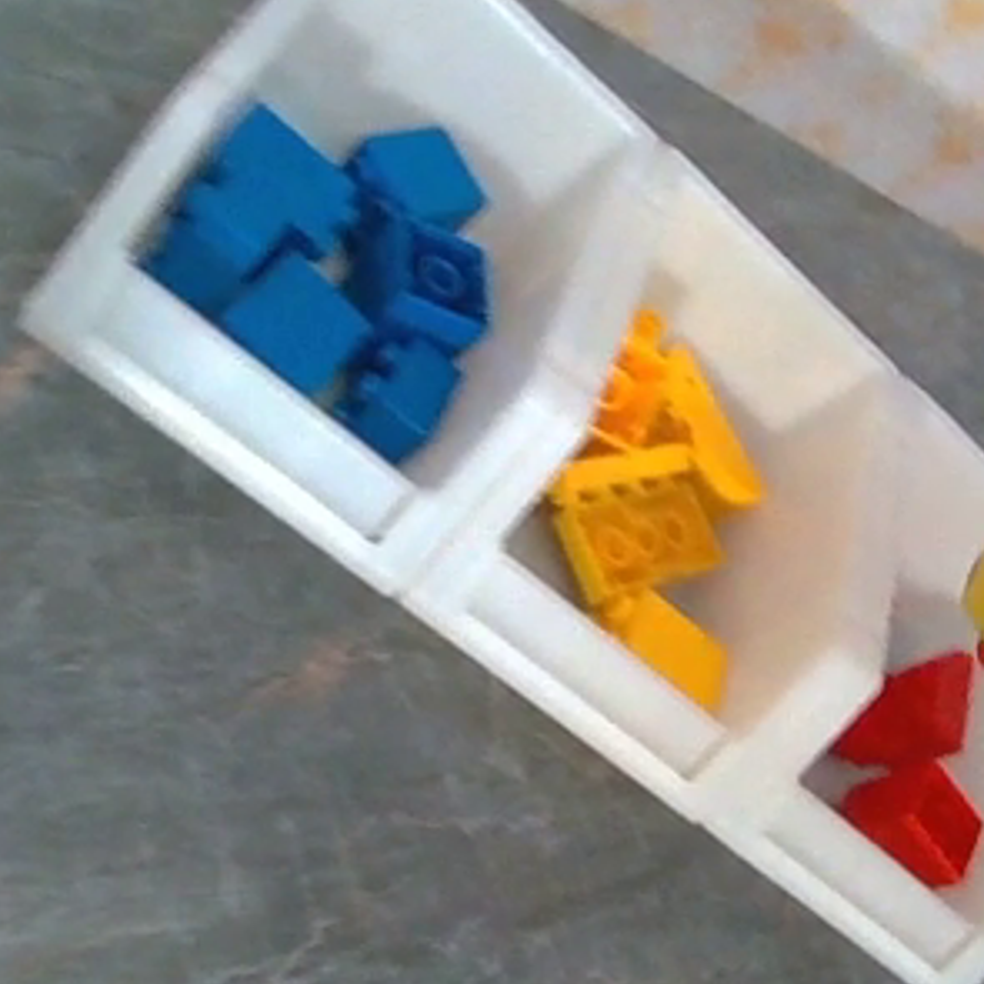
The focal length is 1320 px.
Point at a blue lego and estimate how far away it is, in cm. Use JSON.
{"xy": [415, 171], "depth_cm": 41.8}
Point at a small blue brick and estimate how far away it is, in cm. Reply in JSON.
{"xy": [298, 321], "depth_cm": 36.7}
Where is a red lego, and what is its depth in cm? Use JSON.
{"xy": [912, 812], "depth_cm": 44.3}
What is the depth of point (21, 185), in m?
0.368
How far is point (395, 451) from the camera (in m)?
0.386
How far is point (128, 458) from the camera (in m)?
0.357
